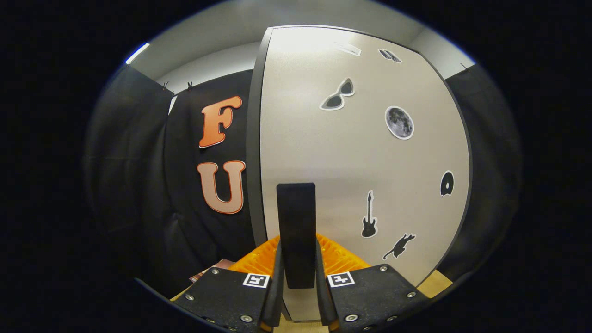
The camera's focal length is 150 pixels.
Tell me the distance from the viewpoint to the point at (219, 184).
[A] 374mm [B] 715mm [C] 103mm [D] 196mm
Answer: B
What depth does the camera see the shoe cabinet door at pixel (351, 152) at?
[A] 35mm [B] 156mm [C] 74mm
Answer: B
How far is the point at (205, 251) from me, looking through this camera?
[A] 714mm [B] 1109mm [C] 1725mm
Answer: A
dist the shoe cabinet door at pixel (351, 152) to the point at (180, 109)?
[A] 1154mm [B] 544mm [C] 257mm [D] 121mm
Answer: A
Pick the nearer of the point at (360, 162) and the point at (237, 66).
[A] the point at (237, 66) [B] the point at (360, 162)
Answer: B
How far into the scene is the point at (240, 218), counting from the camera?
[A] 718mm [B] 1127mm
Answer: A
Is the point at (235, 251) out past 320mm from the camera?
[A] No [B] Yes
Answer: B
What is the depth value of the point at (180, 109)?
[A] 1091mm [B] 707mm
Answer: B
